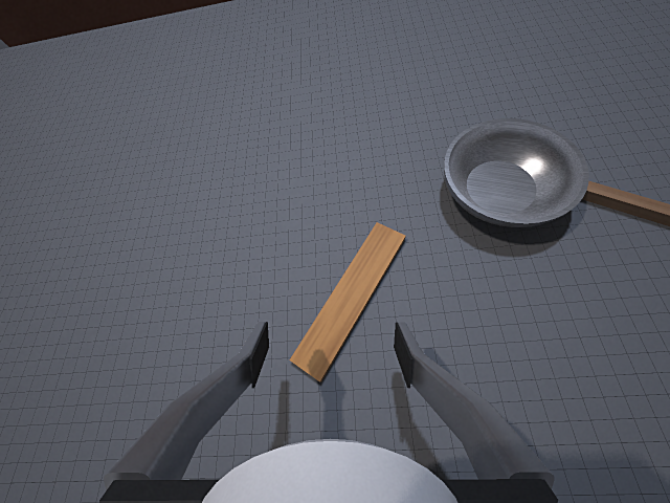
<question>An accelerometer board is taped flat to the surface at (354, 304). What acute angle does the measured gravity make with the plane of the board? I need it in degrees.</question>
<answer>90 degrees</answer>
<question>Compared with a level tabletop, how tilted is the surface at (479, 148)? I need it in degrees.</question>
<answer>41 degrees</answer>
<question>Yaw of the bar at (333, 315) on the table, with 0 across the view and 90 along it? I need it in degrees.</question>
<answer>58 degrees</answer>
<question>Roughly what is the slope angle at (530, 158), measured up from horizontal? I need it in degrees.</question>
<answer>36 degrees</answer>
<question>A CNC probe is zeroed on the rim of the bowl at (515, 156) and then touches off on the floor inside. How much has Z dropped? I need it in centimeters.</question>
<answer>2.5 cm</answer>
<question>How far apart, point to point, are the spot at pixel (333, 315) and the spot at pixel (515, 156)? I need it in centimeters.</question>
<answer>20.6 cm</answer>
